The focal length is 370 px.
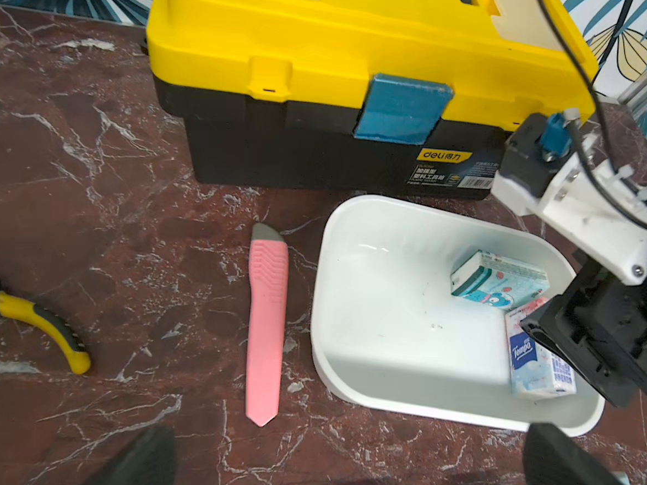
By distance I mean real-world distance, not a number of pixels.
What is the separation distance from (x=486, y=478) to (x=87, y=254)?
37.4cm

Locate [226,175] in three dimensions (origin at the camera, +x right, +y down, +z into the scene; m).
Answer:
(-0.091, -0.061, 0.358)

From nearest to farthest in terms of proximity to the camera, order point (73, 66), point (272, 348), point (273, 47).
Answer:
point (273, 47)
point (272, 348)
point (73, 66)

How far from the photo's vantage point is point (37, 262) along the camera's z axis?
31.2cm

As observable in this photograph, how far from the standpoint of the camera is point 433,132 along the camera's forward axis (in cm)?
30.4

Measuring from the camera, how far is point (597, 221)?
18.7 centimetres

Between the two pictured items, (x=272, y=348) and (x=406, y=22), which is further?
(x=272, y=348)

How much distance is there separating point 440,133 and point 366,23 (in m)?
0.11

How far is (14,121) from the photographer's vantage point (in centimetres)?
36.3

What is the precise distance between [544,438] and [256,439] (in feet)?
0.80

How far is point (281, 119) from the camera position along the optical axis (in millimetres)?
290

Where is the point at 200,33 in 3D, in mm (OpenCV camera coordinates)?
(-76, -123, 234)

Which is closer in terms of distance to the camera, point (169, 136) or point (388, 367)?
point (388, 367)

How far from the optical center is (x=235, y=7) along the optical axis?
0.22 meters

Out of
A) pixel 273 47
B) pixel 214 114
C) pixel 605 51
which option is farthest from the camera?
pixel 605 51

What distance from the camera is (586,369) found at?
0.20m

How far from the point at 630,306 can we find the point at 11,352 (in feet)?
1.29

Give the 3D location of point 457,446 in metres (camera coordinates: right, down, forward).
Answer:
(0.114, 0.161, 0.310)

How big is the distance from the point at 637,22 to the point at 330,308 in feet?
2.12

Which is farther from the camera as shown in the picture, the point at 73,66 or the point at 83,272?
the point at 73,66

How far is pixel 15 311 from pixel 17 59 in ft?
0.87

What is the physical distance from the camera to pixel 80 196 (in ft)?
1.12

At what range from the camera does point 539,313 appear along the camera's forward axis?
0.739 ft
